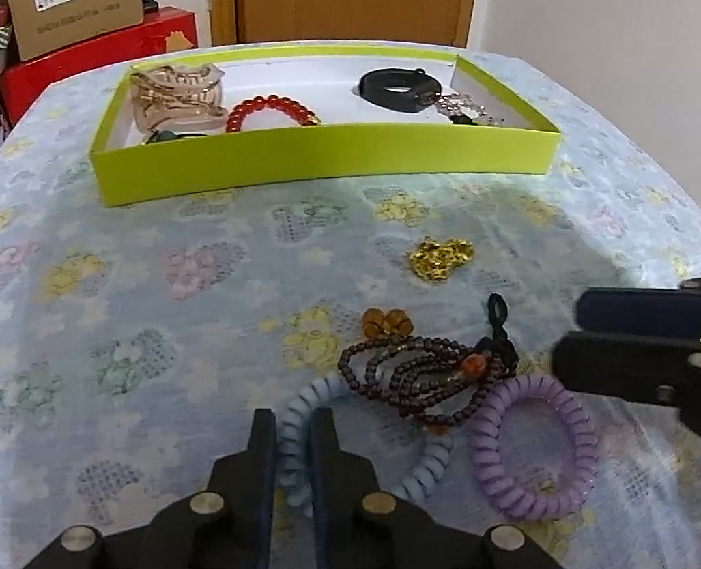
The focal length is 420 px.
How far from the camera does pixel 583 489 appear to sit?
0.115 metres

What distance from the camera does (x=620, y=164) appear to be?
1.012ft

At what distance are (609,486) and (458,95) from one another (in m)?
0.279

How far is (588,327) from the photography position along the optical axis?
142 millimetres

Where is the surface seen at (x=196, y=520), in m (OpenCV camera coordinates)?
(-0.028, 0.045, 0.067)

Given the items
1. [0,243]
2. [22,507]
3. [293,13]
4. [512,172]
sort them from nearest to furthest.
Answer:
1. [22,507]
2. [0,243]
3. [512,172]
4. [293,13]

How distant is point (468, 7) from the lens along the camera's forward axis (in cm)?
118.3

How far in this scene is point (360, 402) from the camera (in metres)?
0.135

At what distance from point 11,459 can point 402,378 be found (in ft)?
0.455

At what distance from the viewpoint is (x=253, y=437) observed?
3.97 inches

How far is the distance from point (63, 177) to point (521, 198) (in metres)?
0.277

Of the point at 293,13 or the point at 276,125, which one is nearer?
the point at 276,125

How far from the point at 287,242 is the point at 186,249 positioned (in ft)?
0.146

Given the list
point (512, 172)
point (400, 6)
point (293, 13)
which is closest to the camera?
point (512, 172)

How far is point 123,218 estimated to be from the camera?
18.5 centimetres

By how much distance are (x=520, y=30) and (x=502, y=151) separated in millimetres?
1336

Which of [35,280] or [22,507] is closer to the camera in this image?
[22,507]

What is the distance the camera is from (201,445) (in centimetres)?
11.7

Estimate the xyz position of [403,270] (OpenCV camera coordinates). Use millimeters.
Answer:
(23, -6, 179)

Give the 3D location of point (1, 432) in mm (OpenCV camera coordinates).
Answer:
(-122, 52, 104)

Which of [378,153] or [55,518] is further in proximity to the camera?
[378,153]

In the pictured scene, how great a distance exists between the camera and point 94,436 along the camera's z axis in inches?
4.41

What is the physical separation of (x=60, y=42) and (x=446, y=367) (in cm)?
80.5
